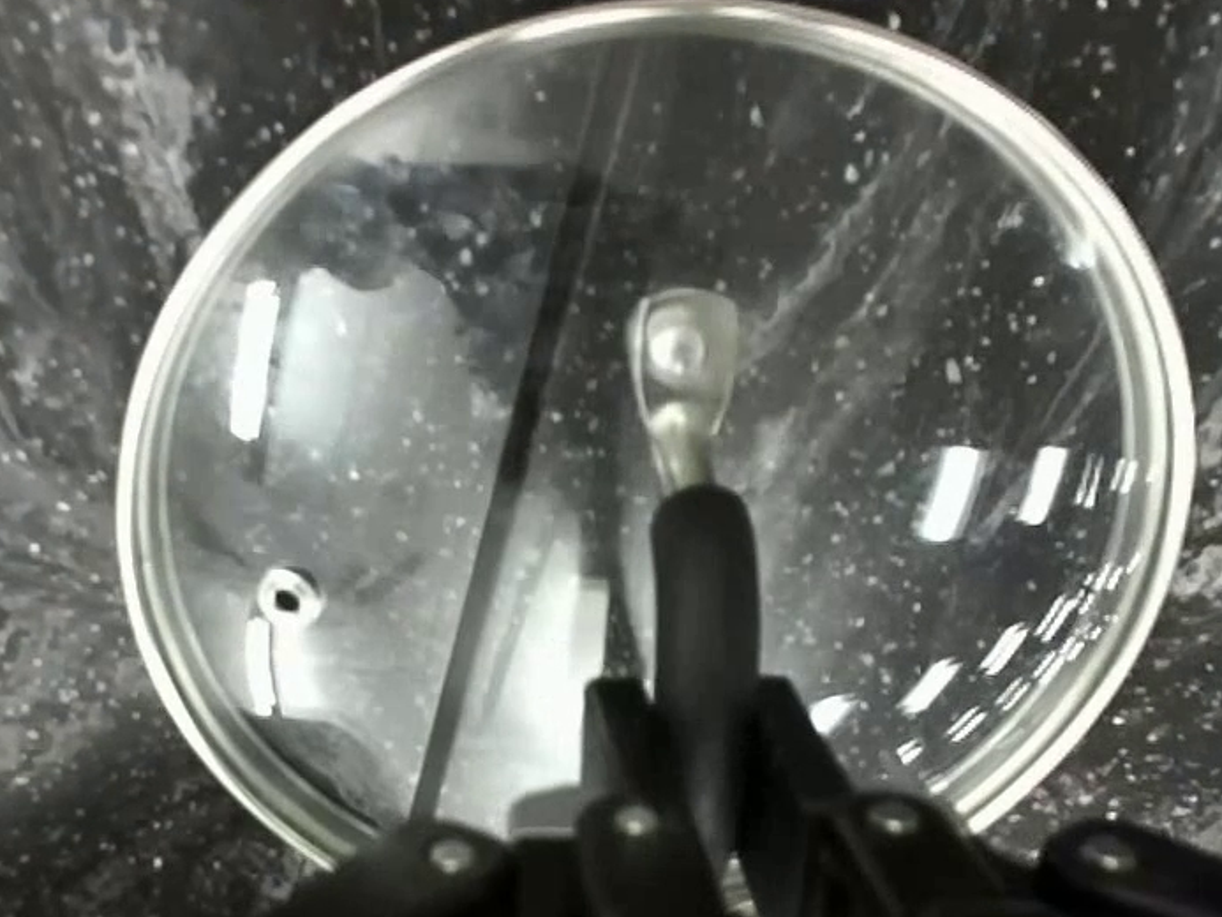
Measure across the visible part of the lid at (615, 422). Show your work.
True size ≈ 16.8 cm
Edges: (124, 448), (1190, 393)
Size in the image = √((1190 - 124)² + (448 - 393)²) = 1067 px
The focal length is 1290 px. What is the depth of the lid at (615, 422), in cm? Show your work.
Depth = focal length × true size / size in the image = 1290 × 16.8 / 1067 = 20.3 cm
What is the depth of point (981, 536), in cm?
21.9
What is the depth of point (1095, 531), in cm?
21.8
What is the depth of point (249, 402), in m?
0.20
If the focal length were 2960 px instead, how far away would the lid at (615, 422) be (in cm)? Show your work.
Depth = focal length × true size / size in the image = 2960 × 16.8 / 1067 = 46.6 cm
